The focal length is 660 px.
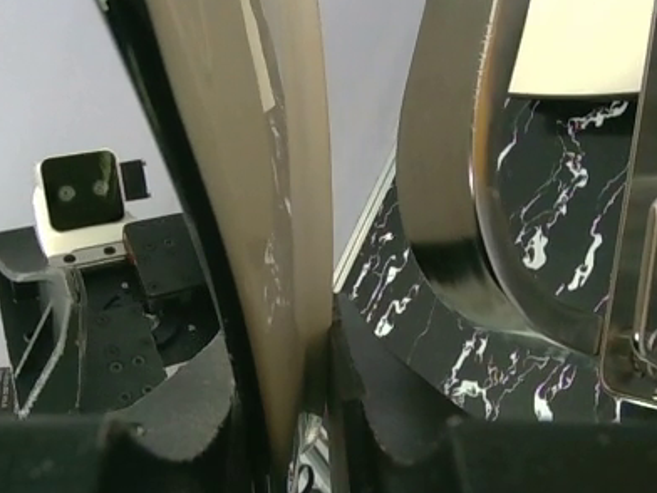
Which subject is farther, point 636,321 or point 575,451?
point 636,321

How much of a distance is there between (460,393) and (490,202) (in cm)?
54.2

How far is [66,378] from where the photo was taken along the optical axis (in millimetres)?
250

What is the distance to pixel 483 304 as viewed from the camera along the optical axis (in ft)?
0.413

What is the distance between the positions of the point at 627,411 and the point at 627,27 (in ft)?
1.003

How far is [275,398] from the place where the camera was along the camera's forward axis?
0.306 feet

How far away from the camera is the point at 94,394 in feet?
0.840

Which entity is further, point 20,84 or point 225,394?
point 20,84

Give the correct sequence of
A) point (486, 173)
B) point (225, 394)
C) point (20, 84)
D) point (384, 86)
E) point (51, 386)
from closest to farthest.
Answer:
point (225, 394) → point (486, 173) → point (51, 386) → point (20, 84) → point (384, 86)

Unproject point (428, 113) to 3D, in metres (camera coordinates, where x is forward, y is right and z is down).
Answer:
(0.121, 0.018, -0.025)

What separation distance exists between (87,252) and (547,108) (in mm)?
482

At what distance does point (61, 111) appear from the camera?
67.5 centimetres

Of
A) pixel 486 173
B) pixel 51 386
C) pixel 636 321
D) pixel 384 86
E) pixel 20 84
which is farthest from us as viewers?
pixel 384 86

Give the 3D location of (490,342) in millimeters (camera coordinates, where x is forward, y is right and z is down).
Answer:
(619, 150, 89)

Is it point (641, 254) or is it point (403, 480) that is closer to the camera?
point (403, 480)

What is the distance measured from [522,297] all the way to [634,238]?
3.7cm

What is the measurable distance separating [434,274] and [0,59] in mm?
639

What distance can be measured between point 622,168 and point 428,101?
0.495 metres

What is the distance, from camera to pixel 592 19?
1.862 ft

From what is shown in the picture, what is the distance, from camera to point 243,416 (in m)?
0.083

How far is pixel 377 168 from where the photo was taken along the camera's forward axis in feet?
2.860

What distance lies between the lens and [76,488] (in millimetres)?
32

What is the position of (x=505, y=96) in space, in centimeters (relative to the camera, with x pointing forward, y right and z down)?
(11.8, 3.2, -2.7)
